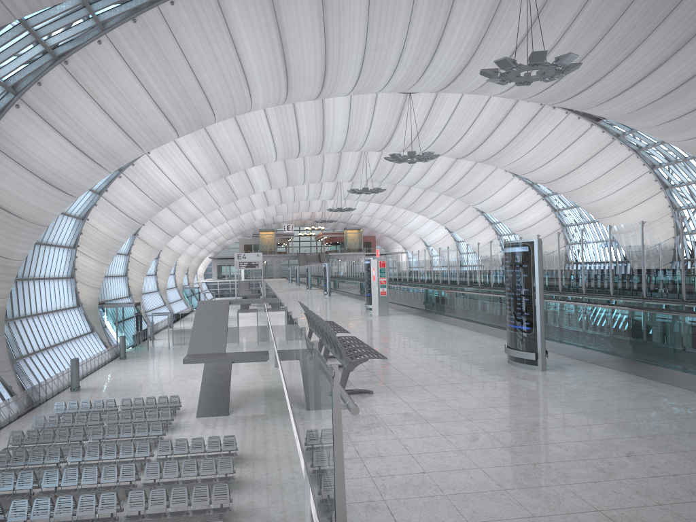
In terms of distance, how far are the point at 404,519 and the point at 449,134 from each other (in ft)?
157

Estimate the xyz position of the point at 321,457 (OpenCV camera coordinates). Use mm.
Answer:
(-149, 1122, 3435)

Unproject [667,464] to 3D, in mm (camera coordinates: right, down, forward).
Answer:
(2380, 1518, 4496)

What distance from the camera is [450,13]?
91.3 ft

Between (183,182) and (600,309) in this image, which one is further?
(183,182)

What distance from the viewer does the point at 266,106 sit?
112 feet

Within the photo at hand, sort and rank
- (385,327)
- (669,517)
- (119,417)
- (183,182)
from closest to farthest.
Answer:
1. (669,517)
2. (385,327)
3. (119,417)
4. (183,182)

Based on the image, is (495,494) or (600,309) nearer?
(495,494)

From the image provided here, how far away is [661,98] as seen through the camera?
33678 millimetres

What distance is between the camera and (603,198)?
5295 cm

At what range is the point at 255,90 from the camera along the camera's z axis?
1200 inches

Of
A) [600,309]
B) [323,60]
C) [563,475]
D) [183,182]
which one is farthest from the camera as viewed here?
[183,182]

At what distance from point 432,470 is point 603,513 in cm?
126

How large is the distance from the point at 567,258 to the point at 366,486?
9925 millimetres

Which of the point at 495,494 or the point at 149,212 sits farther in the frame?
the point at 149,212

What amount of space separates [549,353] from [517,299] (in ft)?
6.28

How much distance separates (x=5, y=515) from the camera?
15.5 m

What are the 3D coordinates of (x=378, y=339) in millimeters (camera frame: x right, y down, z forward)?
(647, 1679, 12891)

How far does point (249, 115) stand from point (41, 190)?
18.2 metres

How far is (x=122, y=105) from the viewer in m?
27.2

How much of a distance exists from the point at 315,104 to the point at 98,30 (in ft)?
70.8

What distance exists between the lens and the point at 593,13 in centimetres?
2836

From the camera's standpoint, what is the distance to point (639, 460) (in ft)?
15.1
